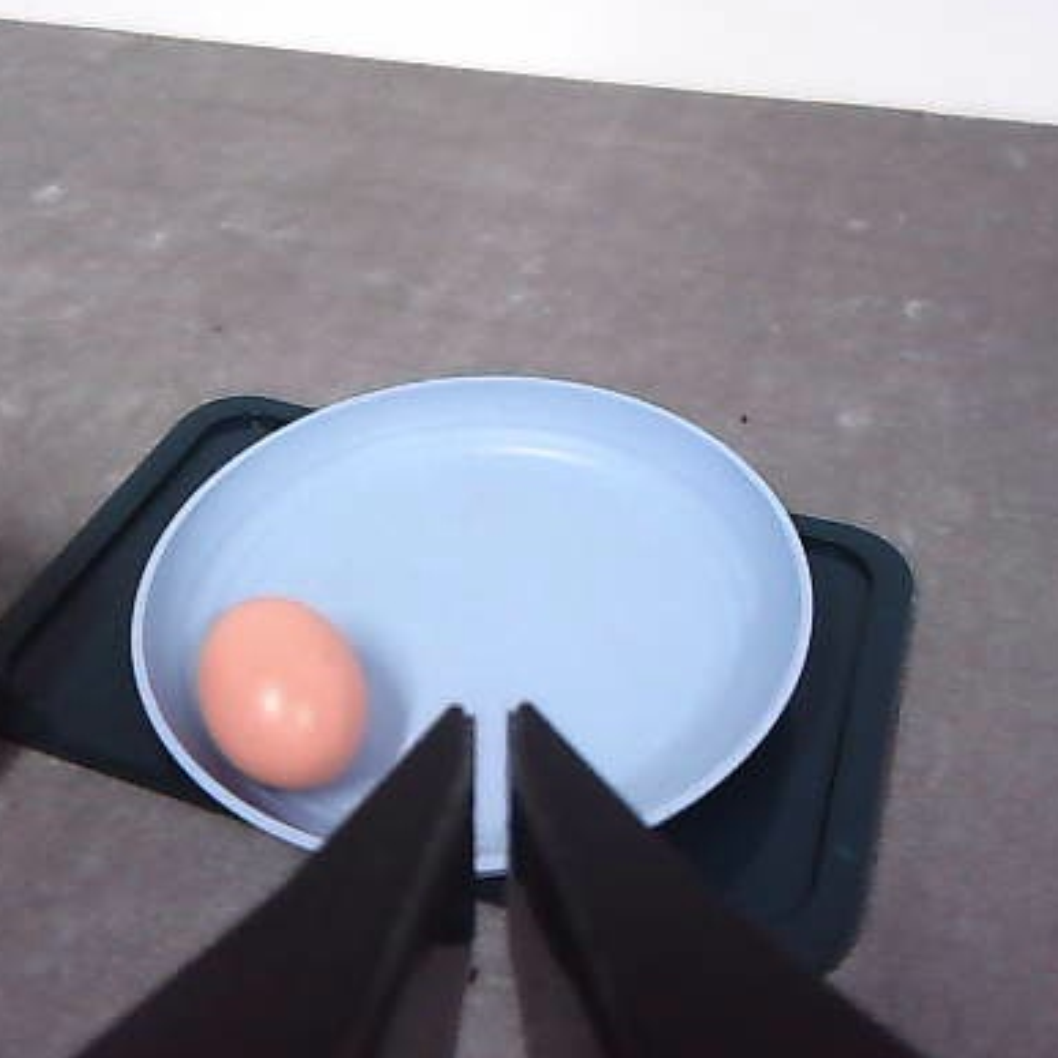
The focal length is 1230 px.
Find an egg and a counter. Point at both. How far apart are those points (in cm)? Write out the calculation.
Egg: pixel (280, 690), depth ≈ 32.3 cm
Counter: pixel (1010, 313), depth ≈ 52.2 cm
Gap across the image ≈ 29.9 cm
Depth gap = 52.2 − 32.3 = 19.9 cm
Straight-line distance = √(gap across the image² + depth gap²) = √(29.9² + 19.9²) = 35.9 cm
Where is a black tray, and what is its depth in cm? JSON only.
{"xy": [832, 750], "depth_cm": 34.9}
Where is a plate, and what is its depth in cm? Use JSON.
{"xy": [545, 559], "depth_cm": 40.3}
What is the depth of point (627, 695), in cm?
36.0
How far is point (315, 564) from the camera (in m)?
0.40
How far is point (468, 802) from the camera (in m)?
0.10
